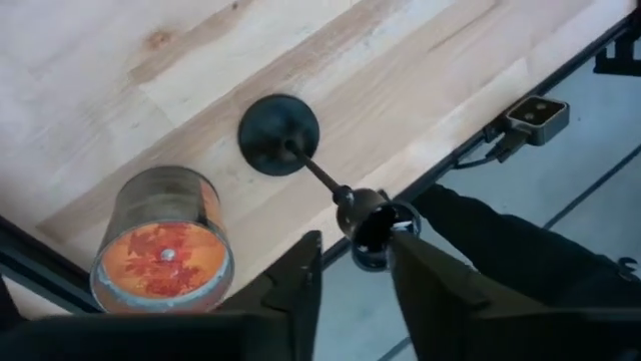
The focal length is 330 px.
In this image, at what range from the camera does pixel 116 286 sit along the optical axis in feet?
0.639

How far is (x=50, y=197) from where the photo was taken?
0.751ft

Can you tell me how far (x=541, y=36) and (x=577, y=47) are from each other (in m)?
0.067

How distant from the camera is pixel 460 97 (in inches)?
13.29

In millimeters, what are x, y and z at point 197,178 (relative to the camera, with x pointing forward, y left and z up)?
(253, 98, 4)

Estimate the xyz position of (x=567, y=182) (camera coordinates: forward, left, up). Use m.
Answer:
(2.076, -1.580, 0.012)

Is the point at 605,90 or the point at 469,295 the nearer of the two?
the point at 469,295

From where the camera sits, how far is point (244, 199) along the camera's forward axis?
0.944 feet

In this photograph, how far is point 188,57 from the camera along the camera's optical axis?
0.229m

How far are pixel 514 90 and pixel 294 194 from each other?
0.274m

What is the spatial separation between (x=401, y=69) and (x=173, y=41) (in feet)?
0.627

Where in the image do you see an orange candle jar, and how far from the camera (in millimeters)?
[164,255], 203 millimeters

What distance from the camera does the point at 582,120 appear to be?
189.1cm

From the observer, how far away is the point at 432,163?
0.358 meters

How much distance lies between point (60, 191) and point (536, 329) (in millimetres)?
287

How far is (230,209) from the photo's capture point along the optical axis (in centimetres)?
28.6

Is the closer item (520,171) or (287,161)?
(287,161)

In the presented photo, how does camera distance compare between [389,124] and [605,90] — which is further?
[605,90]
